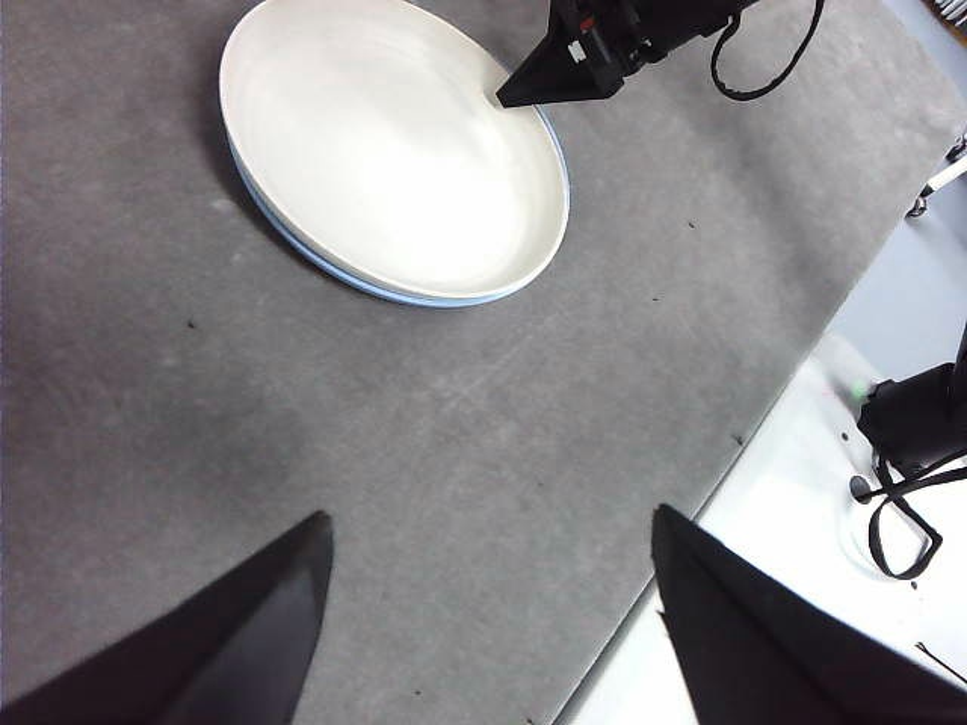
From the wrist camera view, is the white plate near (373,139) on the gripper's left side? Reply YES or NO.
YES
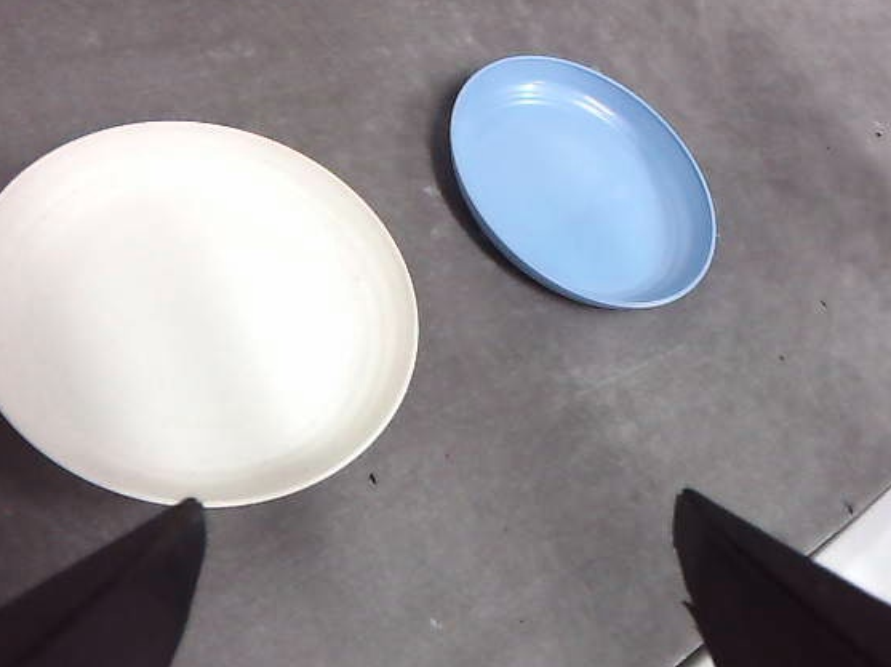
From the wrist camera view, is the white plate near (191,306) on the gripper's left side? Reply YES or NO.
YES
